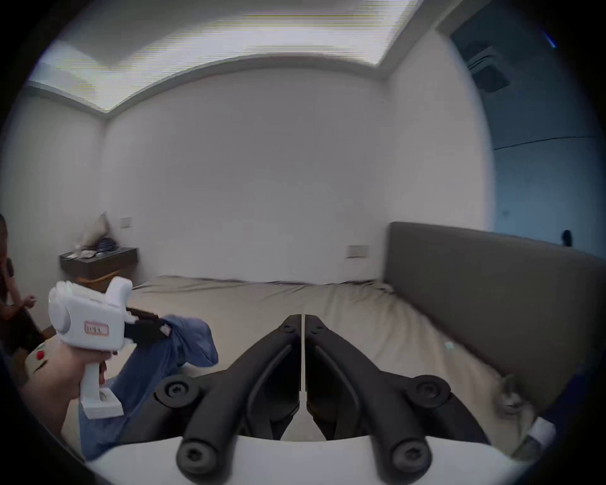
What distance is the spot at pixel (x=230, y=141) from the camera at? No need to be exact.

4 feet

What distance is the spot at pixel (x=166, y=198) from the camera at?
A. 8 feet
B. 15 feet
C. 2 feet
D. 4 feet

D. 4 feet

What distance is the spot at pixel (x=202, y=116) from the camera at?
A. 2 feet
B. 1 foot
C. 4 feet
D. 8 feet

C. 4 feet

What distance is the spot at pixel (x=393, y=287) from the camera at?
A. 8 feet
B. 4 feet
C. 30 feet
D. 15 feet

B. 4 feet

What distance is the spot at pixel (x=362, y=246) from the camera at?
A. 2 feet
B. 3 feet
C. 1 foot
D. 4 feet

D. 4 feet

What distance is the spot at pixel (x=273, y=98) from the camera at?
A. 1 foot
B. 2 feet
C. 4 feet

C. 4 feet

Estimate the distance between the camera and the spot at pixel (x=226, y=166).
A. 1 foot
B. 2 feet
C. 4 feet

C. 4 feet

